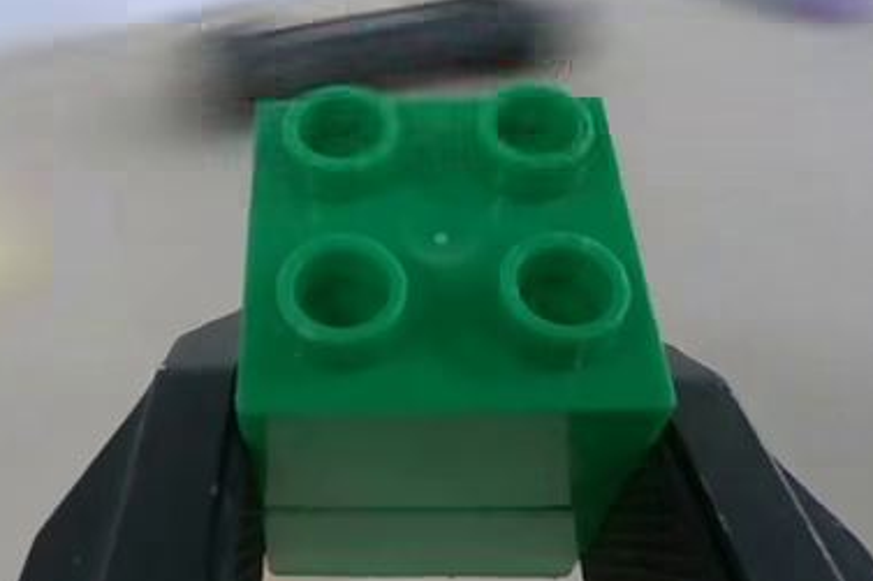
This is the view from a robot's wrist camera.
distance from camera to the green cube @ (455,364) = 2.7 in
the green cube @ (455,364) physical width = 1.3 in
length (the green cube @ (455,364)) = 1.8 in
